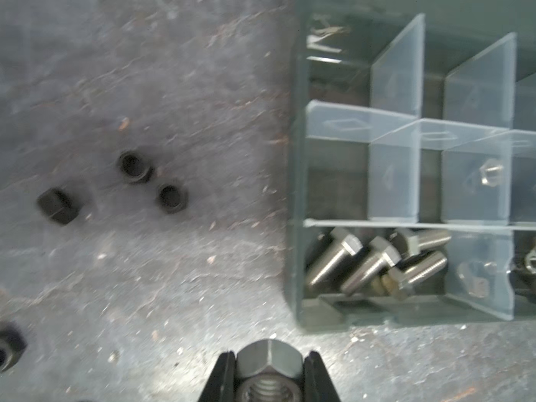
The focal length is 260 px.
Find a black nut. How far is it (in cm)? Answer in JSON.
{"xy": [60, 208], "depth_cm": 16.1}
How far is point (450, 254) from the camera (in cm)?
22.4
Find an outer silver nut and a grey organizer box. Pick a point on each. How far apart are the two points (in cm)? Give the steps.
Outer silver nut: pixel (269, 369), depth ≈ 8.1 cm
Grey organizer box: pixel (451, 131), depth ≈ 18.3 cm
Gap across the image ≈ 16.7 cm
Depth gap = 18.3 - 8.1 = 10.2 cm
Straight-line distance = √(gap across the image² + depth gap²) = √(16.7² + 10.2²) = 19.6 cm
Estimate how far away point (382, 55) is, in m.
0.202
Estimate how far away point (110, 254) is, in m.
0.185
